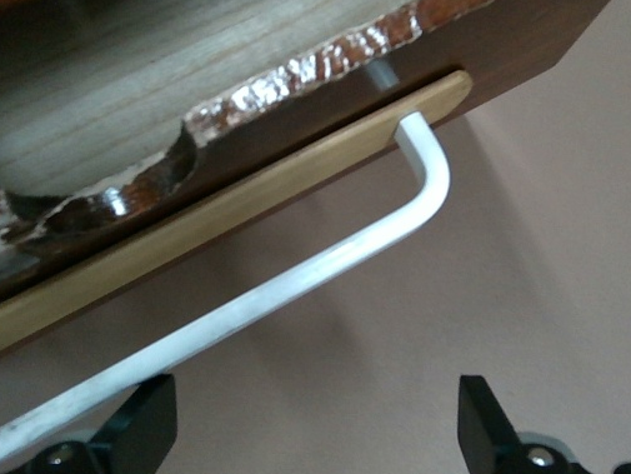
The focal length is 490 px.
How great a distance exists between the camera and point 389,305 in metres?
0.28

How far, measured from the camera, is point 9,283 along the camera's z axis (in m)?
0.13

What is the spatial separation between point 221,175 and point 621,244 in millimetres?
265

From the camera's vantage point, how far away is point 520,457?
10.5cm

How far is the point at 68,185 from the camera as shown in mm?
210

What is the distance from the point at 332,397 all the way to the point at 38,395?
0.17m

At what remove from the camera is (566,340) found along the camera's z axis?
0.28 meters

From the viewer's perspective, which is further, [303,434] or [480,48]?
[303,434]

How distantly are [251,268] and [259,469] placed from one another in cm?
11.0

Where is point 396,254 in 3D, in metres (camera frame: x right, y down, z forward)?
(0.049, 0.010, 0.292)

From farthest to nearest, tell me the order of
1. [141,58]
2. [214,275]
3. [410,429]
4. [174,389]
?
[214,275] → [410,429] → [141,58] → [174,389]

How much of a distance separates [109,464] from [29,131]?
0.16 m

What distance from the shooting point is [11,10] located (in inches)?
4.23

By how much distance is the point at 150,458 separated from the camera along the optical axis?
140 mm

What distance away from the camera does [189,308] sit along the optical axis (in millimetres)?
290

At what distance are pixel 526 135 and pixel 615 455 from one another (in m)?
0.20

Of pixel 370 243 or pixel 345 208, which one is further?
pixel 345 208

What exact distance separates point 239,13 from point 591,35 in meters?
0.25

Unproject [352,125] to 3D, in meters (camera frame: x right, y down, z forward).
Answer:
(0.012, -0.034, 0.147)

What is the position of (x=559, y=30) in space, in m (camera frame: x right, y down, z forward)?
(0.086, -0.073, 0.163)

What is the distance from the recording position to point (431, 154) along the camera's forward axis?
0.15 meters

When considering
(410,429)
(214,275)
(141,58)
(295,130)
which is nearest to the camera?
(295,130)
